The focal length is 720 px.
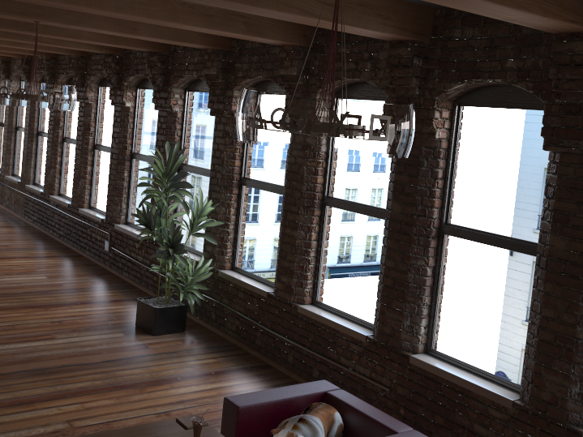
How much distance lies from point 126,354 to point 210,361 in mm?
823

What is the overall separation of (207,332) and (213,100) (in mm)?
2591

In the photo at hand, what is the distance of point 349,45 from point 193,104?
10.6 feet

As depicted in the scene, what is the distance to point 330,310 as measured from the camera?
677 centimetres

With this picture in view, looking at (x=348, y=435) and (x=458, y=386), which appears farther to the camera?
(x=458, y=386)

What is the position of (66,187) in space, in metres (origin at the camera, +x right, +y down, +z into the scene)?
(-3.92, -0.54, 12.47)

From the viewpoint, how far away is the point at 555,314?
4.72 m

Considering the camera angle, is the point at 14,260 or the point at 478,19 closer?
the point at 478,19

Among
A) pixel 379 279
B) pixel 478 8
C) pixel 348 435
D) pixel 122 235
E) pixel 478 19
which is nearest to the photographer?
pixel 478 8

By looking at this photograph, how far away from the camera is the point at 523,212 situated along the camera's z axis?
5123 millimetres

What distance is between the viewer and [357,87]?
6442mm

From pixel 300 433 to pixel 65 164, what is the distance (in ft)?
30.8

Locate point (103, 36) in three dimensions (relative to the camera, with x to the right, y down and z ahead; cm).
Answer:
(-224, -216, 839)

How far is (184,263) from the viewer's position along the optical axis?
7.69 metres

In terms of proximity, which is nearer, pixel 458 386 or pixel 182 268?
pixel 458 386

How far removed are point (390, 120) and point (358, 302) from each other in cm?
371

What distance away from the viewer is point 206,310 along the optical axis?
830 centimetres

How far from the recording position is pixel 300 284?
22.8 ft

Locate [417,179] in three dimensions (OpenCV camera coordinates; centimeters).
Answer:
(99, -31, 566)

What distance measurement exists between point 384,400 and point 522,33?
3.07m

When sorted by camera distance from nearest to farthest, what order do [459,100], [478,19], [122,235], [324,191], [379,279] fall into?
[478,19] < [459,100] < [379,279] < [324,191] < [122,235]

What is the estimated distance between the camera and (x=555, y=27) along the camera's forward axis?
13.7 ft

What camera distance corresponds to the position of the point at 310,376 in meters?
6.76
